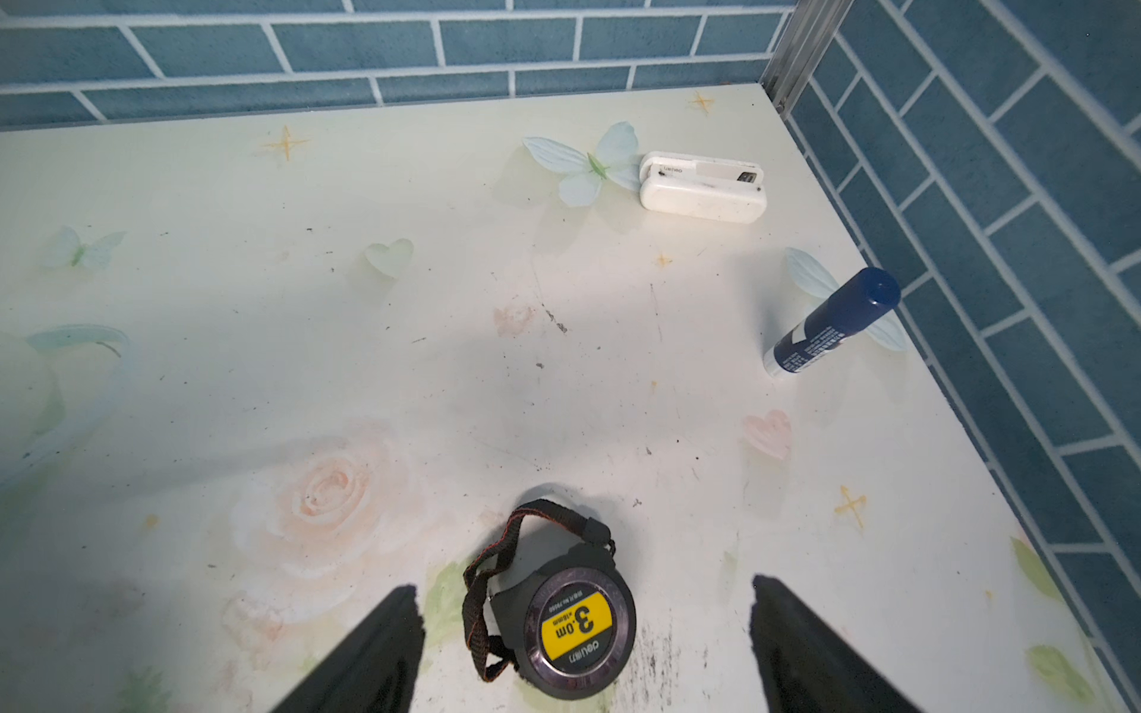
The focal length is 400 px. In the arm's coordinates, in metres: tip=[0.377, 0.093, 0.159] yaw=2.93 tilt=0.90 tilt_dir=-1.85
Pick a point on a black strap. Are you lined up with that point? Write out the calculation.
Black strap: at (485, 644)
Going straight down, the gripper lands at: (557, 583)
Gap right in the image ≈ -0.034 m
Gap up in the image ≈ -0.027 m
Image right, in the arm's axes = (cos(yaw), sin(yaw)) = (cos(2.93), sin(2.93)) = (-0.978, 0.210)
Image up, in the arm's axes = (-sin(yaw), cos(yaw)) = (-0.210, -0.978)
Move = gap right · image right + gap up · image up = -0.034 · (-0.978, 0.210) + (-0.027) · (-0.210, -0.978) = (0.039, 0.019) m
Goal = tip + move = (0.377, 0.093) + (0.039, 0.019) = (0.416, 0.112) m
Length of the move = √(0.039² + 0.019²) = 0.043 m
Lined up (within 0.02 m)? 0.043 ≥ 0.02, so no
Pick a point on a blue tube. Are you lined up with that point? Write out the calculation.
Blue tube: at (865, 298)
Going straight down, the gripper lands at: (557, 583)
Gap right in the image ≈ 0.164 m
Gap up in the image ≈ 0.133 m
Image right, in the arm's axes = (cos(yaw), sin(yaw)) = (cos(2.93), sin(2.93)) = (-0.978, 0.210)
Image up, in the arm's axes = (-sin(yaw), cos(yaw)) = (-0.210, -0.978)
Move = gap right · image right + gap up · image up = 0.164 · (-0.978, 0.210) + 0.133 · (-0.210, -0.978) = (-0.188, -0.096) m
Goal = tip + move = (0.377, 0.093) + (-0.188, -0.096) = (0.189, -0.003) m
Length of the move = √((-0.188)² + (-0.096)²) = 0.211 m
Lined up (within 0.02 m)? 0.211 ≥ 0.02, so no
